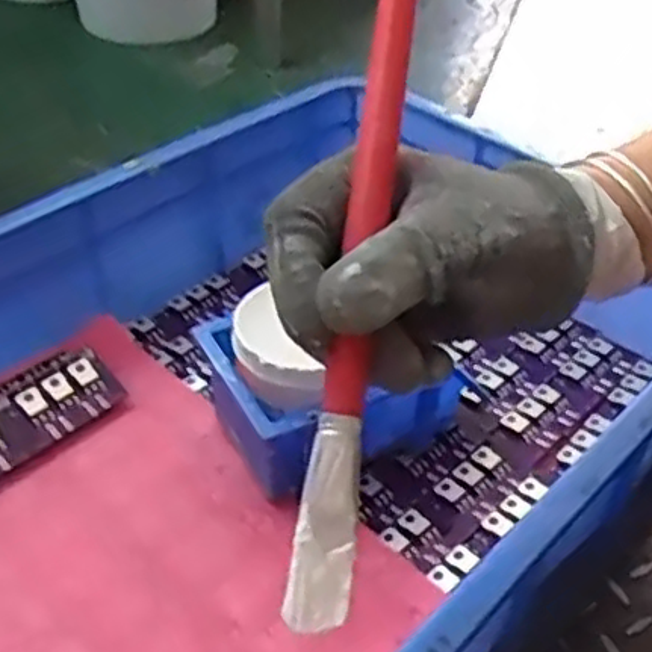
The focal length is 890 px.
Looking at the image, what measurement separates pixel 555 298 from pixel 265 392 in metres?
0.263

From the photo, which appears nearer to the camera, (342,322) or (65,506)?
(342,322)

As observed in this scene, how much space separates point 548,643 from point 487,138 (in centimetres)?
39.4

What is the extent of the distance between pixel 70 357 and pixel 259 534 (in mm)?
189

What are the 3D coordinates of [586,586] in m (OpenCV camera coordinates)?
(0.188, 0.188, 0.637)

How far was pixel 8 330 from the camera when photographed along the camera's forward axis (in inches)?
25.31

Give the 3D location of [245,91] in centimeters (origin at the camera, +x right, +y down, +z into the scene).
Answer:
(-11.2, -33.1, 125.0)

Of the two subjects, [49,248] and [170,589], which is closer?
[170,589]

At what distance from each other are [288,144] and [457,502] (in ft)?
1.113

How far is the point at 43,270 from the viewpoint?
0.650m

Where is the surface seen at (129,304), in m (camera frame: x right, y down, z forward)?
(-0.157, -0.017, 0.723)

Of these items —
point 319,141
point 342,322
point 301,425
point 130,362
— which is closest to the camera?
point 342,322

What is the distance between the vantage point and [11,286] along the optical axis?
0.634 metres

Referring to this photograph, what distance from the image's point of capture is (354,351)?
27.5 centimetres

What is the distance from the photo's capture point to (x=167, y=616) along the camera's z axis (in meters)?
0.525

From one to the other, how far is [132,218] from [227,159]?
9.3 centimetres

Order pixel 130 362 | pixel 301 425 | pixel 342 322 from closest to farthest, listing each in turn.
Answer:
pixel 342 322, pixel 301 425, pixel 130 362

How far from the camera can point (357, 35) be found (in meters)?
1.370

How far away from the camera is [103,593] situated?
1.758ft

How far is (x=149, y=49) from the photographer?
1.231 m

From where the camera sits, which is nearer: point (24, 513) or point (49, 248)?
point (24, 513)

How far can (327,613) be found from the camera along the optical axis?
0.882ft
